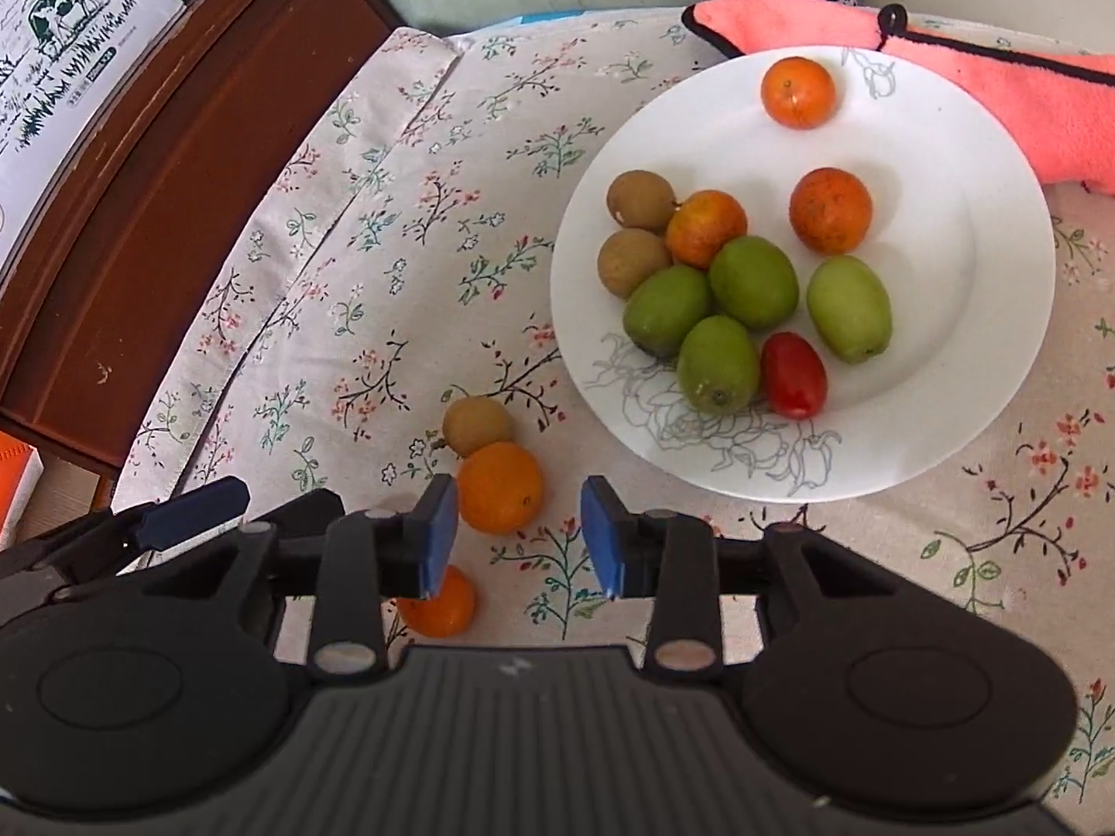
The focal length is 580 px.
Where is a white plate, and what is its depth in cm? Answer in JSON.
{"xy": [987, 220], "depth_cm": 14.9}
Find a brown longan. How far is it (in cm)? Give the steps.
Location: (478, 426)
Edge pixels: (441, 436), (507, 411)
Size in pixels = √((507 - 441)² + (436 - 411)²) = 71 px
Physical size ≈ 2.8 cm
Depth = focal length × physical size / size in pixels = 580 × 2.8 / 71 = 22.9 cm
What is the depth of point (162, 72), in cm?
29.8
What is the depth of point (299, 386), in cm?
32.1
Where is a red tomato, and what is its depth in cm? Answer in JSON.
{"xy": [795, 375], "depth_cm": 16.1}
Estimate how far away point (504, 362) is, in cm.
25.0
